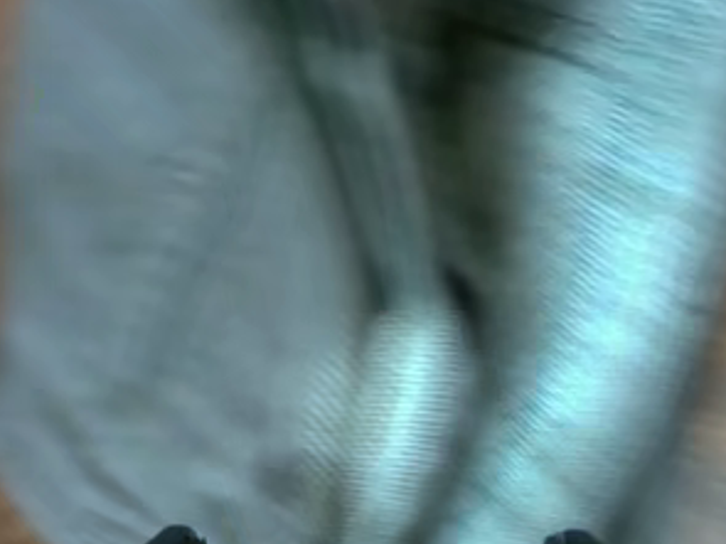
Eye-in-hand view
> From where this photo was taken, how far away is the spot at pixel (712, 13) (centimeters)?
17.0cm
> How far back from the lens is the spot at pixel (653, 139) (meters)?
0.180m
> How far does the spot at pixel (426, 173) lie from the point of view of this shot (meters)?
0.214m
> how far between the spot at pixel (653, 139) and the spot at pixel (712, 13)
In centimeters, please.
2.9cm
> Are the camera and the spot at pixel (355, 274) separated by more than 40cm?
No
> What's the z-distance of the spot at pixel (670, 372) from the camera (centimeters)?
18.7cm
